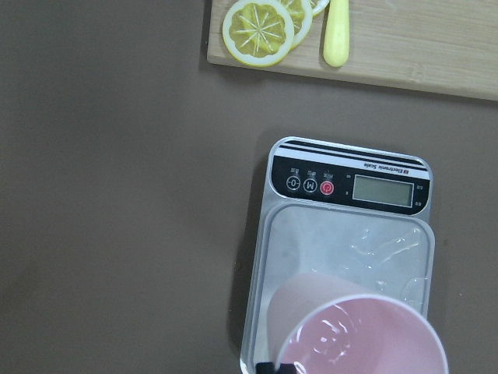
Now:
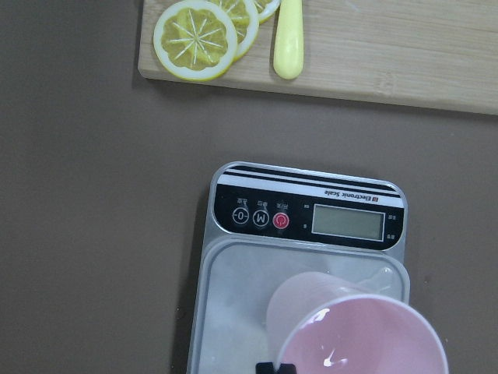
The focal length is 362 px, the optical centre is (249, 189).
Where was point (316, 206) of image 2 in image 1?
[356, 176]
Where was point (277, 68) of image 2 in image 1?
[326, 57]
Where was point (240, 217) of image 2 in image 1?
[293, 184]
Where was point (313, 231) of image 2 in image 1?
[353, 198]
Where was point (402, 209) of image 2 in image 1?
[428, 181]
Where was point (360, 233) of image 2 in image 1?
[393, 200]
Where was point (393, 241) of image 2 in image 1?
[420, 207]
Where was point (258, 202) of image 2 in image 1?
[308, 172]
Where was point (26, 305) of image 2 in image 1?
[109, 254]
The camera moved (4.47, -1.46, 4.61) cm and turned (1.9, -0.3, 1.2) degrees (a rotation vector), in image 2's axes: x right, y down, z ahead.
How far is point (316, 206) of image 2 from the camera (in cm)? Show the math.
In image 1: (356, 176)
Lens distortion: small
Corrected for the turn = (356, 176) rotated by (-1.9, 0.3, -1.2) degrees = (358, 186)
Shift in x = 358 − 316 = 42 px
Pixels from centre = 358 − 249 = 109 px
Depth = (focal length × move right − pixels from centre × move ahead) ÷ shift = (362 × 4.47 − 109 × 4.61) ÷ 42 = (1618.14 − 502.49) ÷ 42 = 1115.65 ÷ 42 = 26.6 cm
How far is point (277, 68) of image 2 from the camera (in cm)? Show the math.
In image 1: (326, 57)
Lens distortion: small
Corrected for the turn = (326, 57) rotated by (-1.9, 0.3, -1.2) degrees = (324, 69)
Shift in x = 324 − 277 = 47 px
Pixels from centre = 324 − 249 = 75 px
Depth = (focal length × move right − pixels from centre × move ahead) ÷ shift = (362 × 4.47 − 75 × 4.61) ÷ 47 = (1618.14 − 345.75) ÷ 47 = 1272.39 ÷ 47 = 27.1 cm
